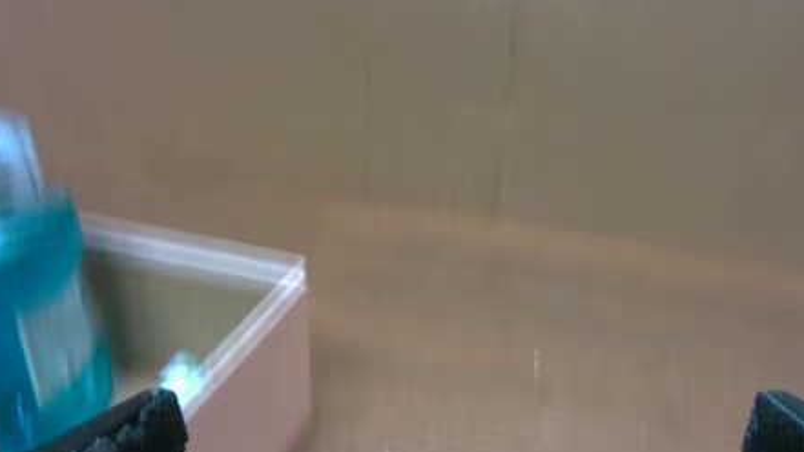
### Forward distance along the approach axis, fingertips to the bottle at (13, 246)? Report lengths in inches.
The bottle at (13, 246): 6.2 inches.

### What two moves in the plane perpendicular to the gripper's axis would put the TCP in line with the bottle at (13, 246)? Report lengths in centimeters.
It's 19.8 centimeters left and 5.3 centimeters down in the gripper's frame.

